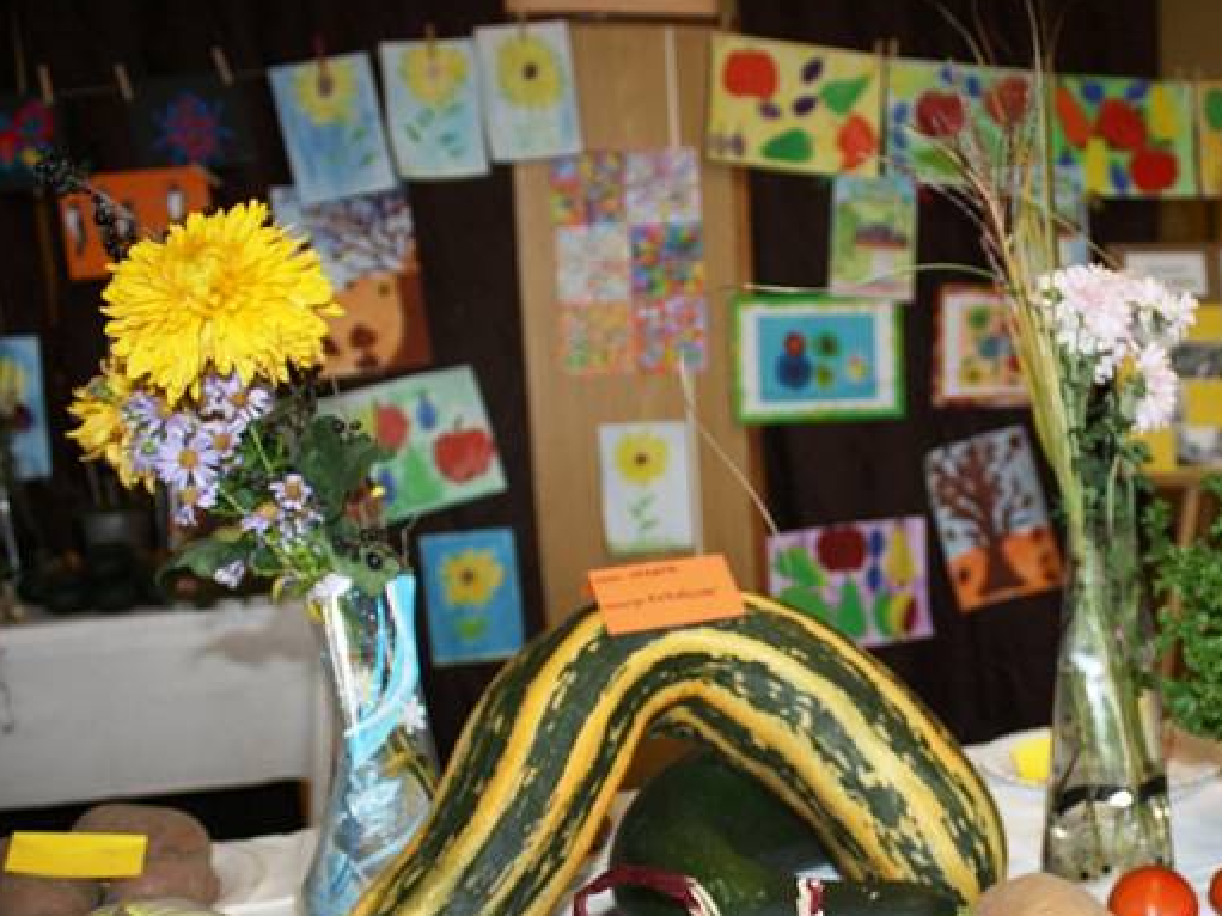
Is the glass vase seen at column 1106, row 711 out past 53 cm from the camera? Yes or no?
=> Yes.
Straight-line distance, the striped squash seen at column 587, row 754 to the glass vase seen at column 1106, row 711? (in centimetres)
=> 32.3 cm.
Which lies at the greater depth: the spot at column 214, row 467 or the spot at column 1220, row 615?
=> The spot at column 1220, row 615.
I'd like the distance from the camera to the striped squash seen at column 587, row 754. (in centimetres)
=> 112.5 cm.
